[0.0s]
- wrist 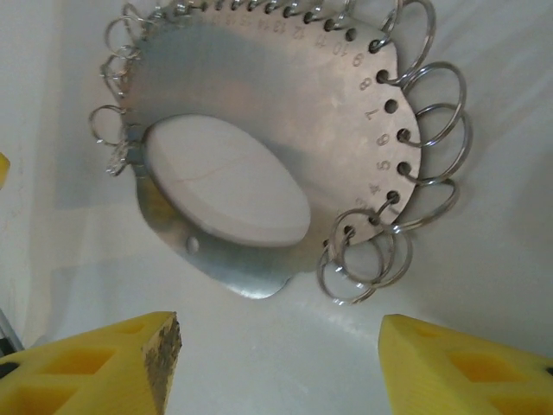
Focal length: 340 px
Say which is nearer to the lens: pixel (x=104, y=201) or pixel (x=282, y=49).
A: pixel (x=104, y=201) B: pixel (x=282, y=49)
B: pixel (x=282, y=49)
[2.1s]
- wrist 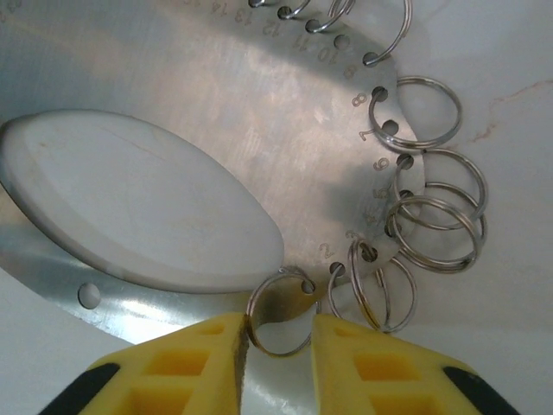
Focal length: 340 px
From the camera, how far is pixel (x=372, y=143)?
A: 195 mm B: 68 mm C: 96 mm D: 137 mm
C: 96 mm
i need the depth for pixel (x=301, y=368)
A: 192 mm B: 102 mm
B: 102 mm
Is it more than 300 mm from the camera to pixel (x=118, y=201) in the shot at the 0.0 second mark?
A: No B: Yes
A: No
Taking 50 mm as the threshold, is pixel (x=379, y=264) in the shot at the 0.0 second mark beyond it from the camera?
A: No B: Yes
B: Yes
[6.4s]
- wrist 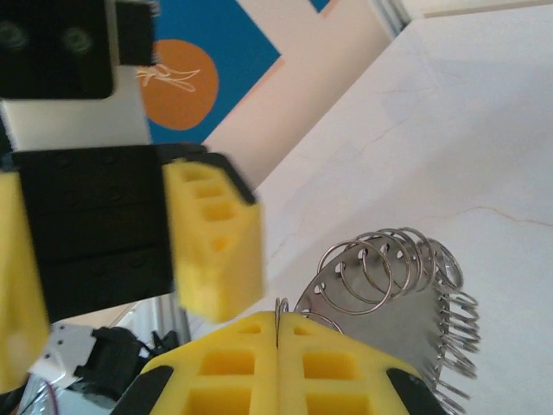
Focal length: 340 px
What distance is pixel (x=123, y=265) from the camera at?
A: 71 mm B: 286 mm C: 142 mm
C: 142 mm
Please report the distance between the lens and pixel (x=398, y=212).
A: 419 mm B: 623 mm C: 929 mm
A: 419 mm
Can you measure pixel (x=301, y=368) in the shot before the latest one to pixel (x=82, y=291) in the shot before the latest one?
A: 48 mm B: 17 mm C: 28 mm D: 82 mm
D: 82 mm
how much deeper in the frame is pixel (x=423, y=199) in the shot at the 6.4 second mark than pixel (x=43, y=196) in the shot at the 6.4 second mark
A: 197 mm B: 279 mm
B: 279 mm
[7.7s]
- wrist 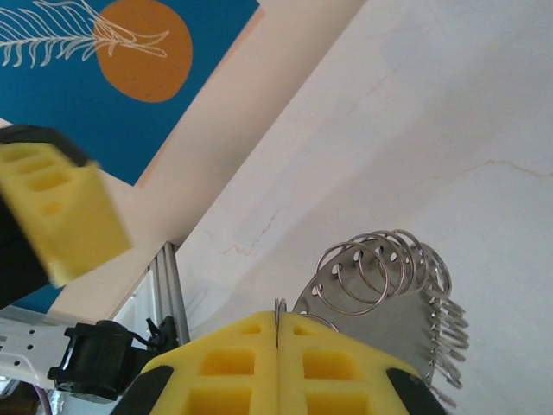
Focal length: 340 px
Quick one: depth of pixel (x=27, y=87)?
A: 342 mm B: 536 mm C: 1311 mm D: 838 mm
B: 536 mm
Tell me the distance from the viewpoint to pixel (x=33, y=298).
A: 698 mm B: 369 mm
A: 698 mm
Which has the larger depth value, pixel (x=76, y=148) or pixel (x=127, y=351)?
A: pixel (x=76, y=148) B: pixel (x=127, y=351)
B: pixel (x=127, y=351)
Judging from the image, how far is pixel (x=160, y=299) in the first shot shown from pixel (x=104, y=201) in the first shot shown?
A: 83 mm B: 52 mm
A: 83 mm
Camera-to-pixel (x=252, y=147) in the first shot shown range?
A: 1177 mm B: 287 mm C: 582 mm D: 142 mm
D: 142 mm
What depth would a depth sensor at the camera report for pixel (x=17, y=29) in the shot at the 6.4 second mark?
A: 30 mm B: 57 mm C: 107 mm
C: 107 mm
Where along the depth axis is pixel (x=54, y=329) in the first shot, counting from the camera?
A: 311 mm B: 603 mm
A: 311 mm
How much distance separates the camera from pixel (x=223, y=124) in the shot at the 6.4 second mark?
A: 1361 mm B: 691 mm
B: 691 mm
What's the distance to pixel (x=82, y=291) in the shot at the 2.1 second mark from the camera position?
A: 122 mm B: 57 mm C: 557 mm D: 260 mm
A: 122 mm
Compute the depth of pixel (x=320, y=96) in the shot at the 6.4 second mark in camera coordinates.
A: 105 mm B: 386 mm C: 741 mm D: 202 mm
C: 741 mm
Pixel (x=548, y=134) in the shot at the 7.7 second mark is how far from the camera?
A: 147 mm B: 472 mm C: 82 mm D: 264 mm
D: 264 mm
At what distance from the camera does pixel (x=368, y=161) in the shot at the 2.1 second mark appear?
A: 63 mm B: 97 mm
B: 97 mm
